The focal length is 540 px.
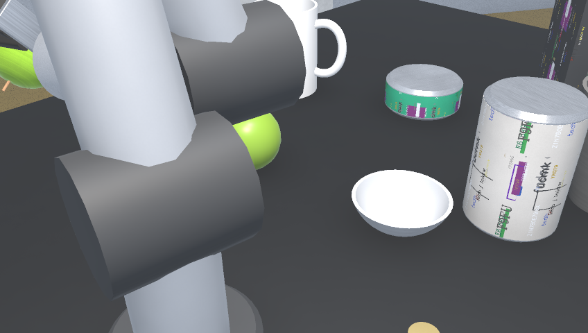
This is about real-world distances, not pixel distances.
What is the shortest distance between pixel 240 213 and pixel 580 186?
0.33 metres

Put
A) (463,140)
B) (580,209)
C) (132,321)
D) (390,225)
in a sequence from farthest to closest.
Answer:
(463,140) → (580,209) → (390,225) → (132,321)

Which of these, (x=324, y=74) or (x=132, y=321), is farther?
(x=324, y=74)

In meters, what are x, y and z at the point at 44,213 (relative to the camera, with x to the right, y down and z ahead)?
(-0.212, 0.040, 0.460)

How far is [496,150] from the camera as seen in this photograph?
1.275 ft

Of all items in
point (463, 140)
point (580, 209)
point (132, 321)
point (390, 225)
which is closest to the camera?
point (132, 321)

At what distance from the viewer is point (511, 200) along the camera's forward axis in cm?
39.8

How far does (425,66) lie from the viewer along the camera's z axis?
63.2cm

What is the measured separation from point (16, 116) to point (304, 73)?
0.44m

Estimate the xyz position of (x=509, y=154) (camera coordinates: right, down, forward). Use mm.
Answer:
(153, -9, 382)

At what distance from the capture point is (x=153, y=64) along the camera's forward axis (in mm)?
225

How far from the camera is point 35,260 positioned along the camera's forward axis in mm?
410

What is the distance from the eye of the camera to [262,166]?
496 mm

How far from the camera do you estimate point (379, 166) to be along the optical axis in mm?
515

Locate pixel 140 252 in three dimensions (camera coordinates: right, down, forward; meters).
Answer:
(-0.063, 0.035, 0.221)

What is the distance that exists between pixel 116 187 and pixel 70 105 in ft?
0.14

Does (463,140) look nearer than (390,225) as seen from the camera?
No

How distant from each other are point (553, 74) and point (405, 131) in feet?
0.50

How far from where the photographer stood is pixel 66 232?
0.44 meters

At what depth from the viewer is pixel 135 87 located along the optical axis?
0.724ft

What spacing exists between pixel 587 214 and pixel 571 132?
11.8 centimetres

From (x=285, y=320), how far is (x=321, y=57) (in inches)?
18.66
